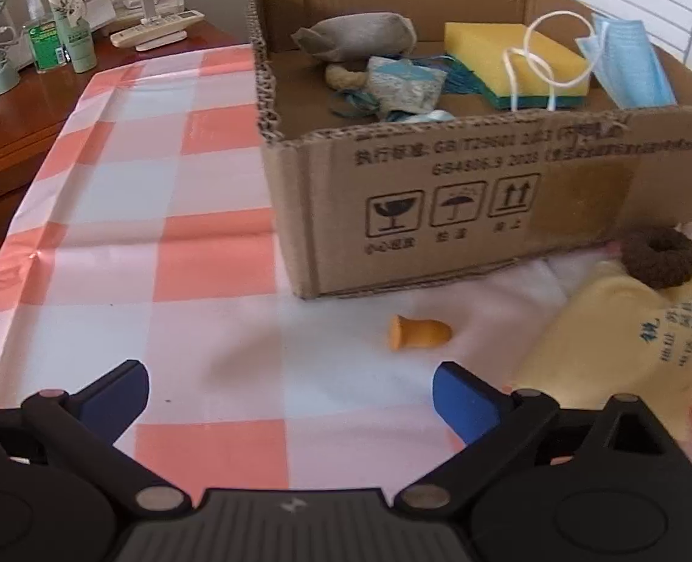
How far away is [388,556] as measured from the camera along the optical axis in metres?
0.05

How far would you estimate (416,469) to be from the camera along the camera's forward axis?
0.14 m

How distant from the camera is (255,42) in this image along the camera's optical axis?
0.19 metres

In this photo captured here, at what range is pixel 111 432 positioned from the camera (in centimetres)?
10.3

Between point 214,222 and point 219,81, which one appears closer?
point 214,222

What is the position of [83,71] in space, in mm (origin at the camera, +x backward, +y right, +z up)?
(-480, -342, 278)

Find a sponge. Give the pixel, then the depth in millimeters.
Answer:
(511,51), 227 millimeters

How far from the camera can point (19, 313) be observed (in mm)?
169

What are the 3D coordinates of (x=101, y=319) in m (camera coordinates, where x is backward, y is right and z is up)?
(-0.174, -0.104, -0.018)

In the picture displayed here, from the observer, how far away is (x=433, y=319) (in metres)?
0.17

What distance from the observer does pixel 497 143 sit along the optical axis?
0.456 feet

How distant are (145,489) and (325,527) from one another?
0.092ft

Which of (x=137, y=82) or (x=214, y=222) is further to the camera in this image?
(x=137, y=82)

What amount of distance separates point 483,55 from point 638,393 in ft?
0.71

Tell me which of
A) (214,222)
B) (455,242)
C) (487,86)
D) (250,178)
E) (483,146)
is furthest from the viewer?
(487,86)

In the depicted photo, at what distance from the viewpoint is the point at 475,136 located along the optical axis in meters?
0.14

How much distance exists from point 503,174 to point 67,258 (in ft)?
0.65

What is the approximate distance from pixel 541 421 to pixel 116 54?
65.2 cm

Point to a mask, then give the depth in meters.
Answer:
[627,60], 0.166 meters
